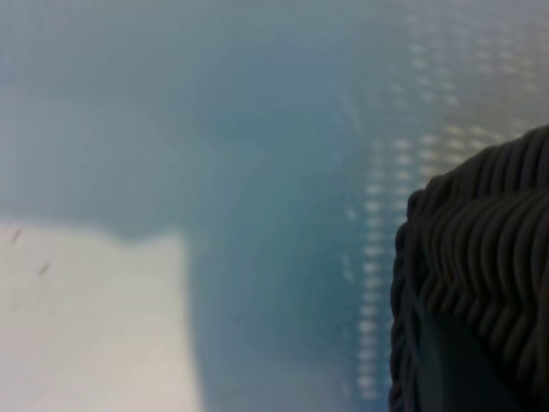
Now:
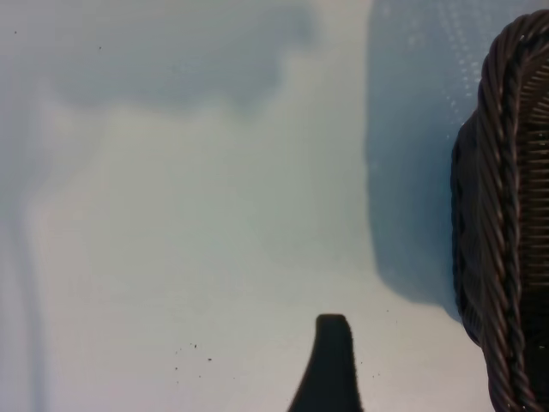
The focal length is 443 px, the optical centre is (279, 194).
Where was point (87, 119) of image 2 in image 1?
out of view
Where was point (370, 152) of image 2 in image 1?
out of view
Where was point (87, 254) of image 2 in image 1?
out of view
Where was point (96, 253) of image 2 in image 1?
out of view
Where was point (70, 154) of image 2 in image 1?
out of view
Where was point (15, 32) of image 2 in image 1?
out of view
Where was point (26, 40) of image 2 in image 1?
out of view
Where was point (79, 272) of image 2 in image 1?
out of view
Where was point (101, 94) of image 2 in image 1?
out of view
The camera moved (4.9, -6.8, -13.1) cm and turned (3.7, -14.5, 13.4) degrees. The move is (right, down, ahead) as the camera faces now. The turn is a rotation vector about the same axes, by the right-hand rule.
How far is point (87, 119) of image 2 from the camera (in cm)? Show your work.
Same point in image 1: out of view, so can't triangulate
Depth by eye ≈ 28.6 cm
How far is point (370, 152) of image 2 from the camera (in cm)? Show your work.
Same point in image 1: out of view, so can't triangulate
Depth by eye ≈ 29.2 cm
